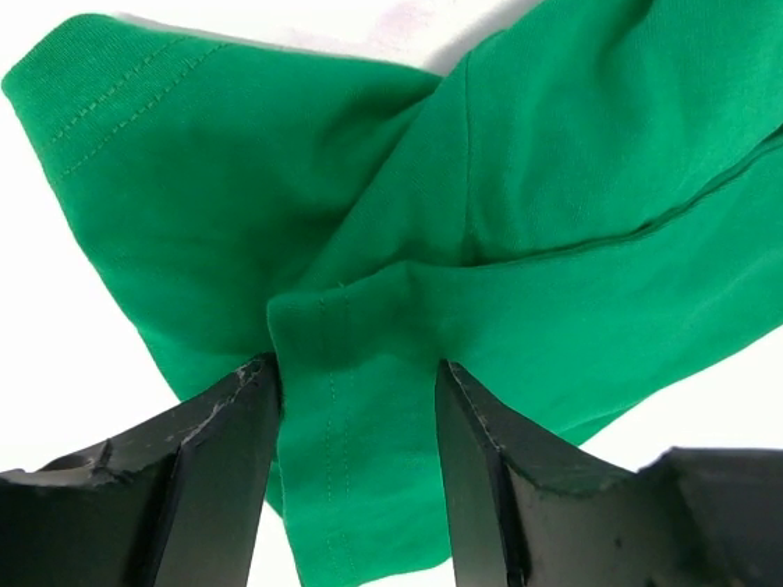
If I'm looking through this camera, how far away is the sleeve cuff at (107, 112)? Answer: 11.7 cm
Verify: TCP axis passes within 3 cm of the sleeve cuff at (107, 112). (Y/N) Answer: N
